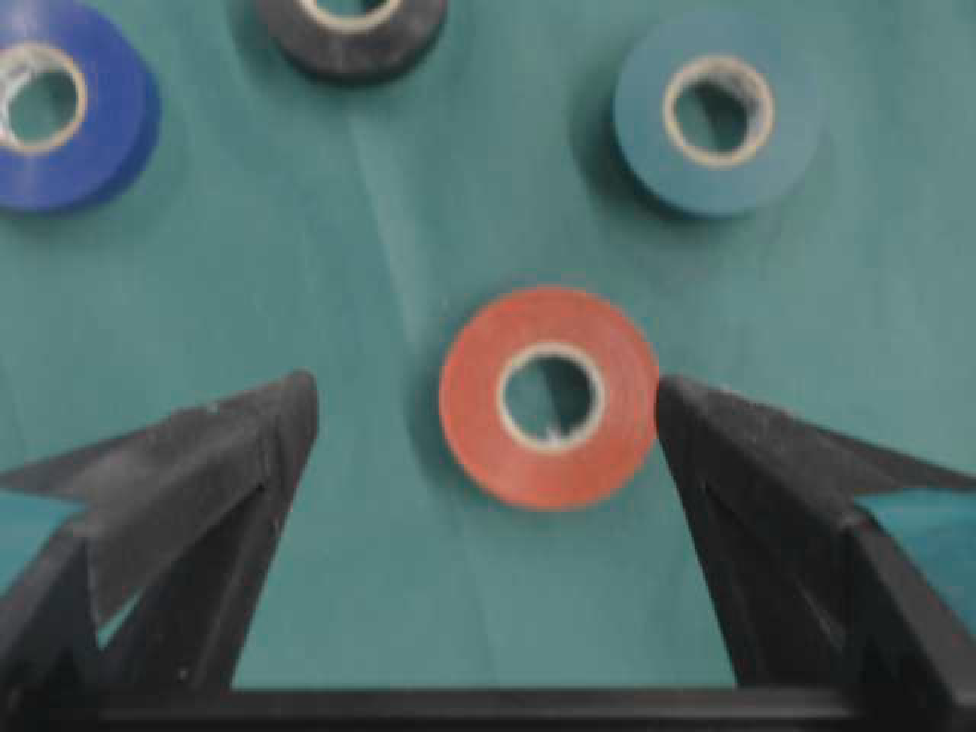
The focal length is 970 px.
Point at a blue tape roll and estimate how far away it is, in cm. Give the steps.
Location: (723, 49)
Edge pixels: (643, 42), (789, 188)
Size in pixels = sqrt((789 - 643)**2 + (188 - 42)**2) = 206 px
True size ~ 7.2 cm
Depth = focal length * true size / size in pixels = 970 * 7.2 / 206 = 33.9 cm
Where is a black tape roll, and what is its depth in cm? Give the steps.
Location: (371, 46)
Edge pixels: (276, 41), (433, 41)
Size in pixels = 433 - 276 = 157 px
True size ~ 5.3 cm
Depth = focal length * true size / size in pixels = 970 * 5.3 / 157 = 32.7 cm
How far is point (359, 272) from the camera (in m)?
0.34
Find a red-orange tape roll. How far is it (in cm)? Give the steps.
Location: (557, 473)
Edge pixels: (549, 287), (549, 510)
Size in pixels = 510 - 287 = 223 px
True size ~ 7.4 cm
Depth = focal length * true size / size in pixels = 970 * 7.4 / 223 = 32.2 cm
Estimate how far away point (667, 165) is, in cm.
33.2
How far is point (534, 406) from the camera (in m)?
0.34
